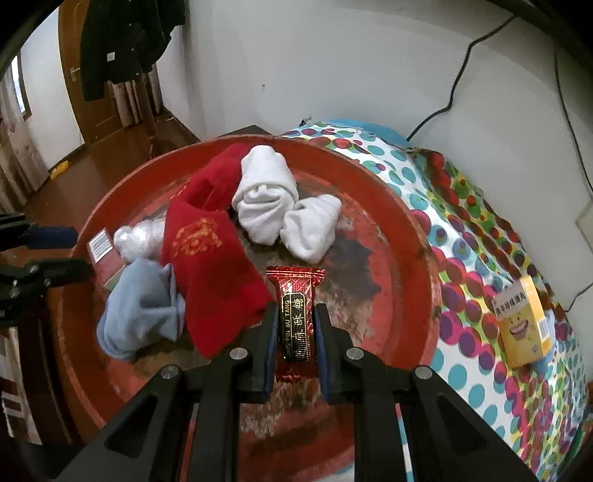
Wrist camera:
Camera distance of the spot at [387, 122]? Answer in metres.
roughly 0.320 metres

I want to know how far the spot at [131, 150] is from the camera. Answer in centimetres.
roughly 140.4 centimetres

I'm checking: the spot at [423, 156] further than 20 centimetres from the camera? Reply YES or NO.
YES

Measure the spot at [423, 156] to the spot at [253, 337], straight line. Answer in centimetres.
roughly 32.2 centimetres

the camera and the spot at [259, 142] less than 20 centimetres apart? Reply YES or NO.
NO

